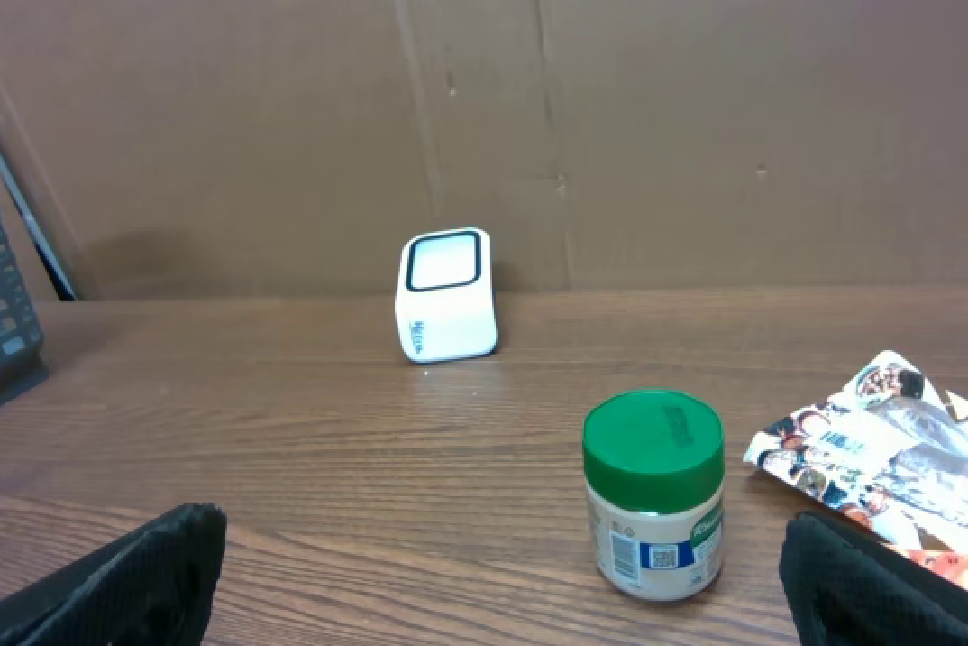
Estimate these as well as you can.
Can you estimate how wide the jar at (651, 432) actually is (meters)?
About 0.059 m
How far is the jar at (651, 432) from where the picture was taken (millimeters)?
About 274 mm
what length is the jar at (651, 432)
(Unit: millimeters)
About 100 mm
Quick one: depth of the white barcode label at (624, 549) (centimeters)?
About 27.3 cm
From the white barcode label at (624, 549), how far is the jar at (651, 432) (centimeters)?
About 5.6 cm
